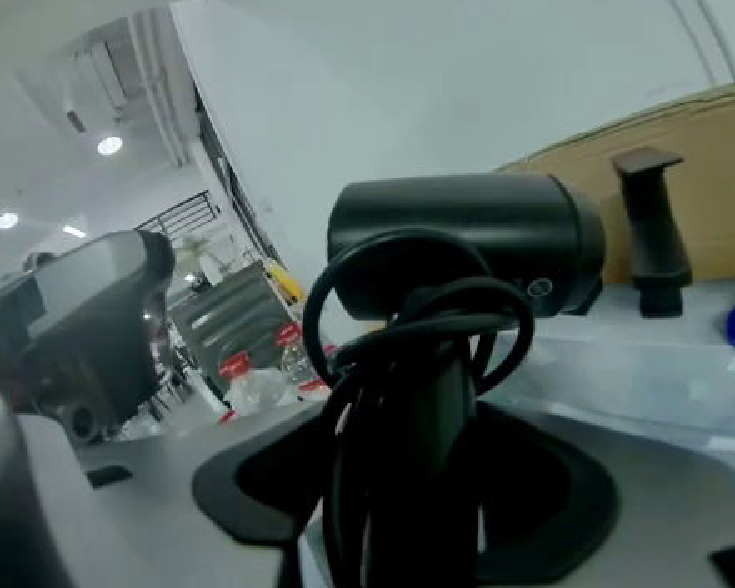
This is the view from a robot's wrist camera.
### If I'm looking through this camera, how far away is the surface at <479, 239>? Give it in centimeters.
9.7 cm.

